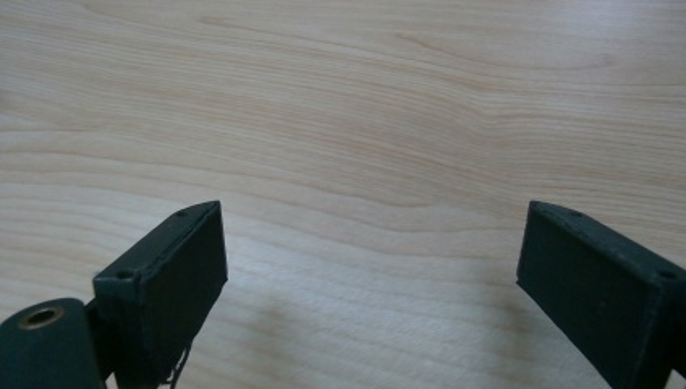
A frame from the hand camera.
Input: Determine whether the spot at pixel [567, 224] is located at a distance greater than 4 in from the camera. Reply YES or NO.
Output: NO
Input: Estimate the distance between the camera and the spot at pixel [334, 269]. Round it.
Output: roughly 5 in
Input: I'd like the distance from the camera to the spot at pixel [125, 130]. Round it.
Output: roughly 6 in
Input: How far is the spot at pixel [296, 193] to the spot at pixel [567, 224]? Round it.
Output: roughly 4 in
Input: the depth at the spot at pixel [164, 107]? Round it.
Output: roughly 7 in
